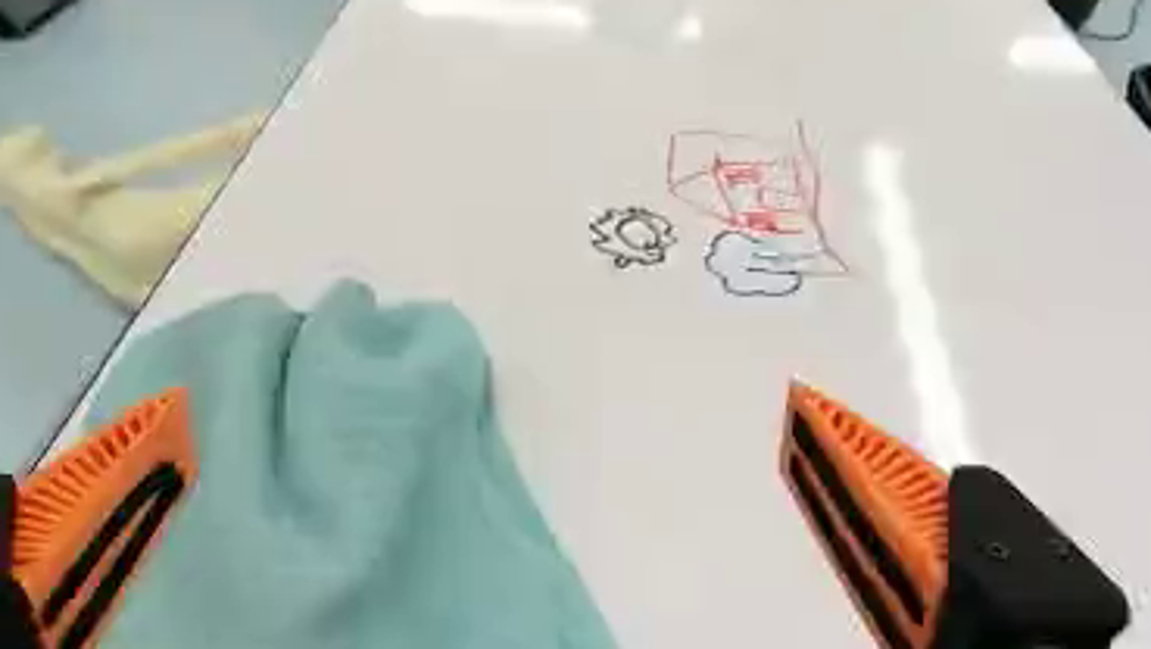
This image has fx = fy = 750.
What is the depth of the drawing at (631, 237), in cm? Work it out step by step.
Actual size ~ 4.7 cm
Edge pixels: (594, 237), (675, 237)
Apparent size = 675 - 594 = 81 px
Distance from the camera = focal length * actual size / apparent size = 750 * 4.7 / 81 = 43.5 cm
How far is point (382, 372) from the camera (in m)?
0.292
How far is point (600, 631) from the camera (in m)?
0.259
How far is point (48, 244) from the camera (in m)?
1.504
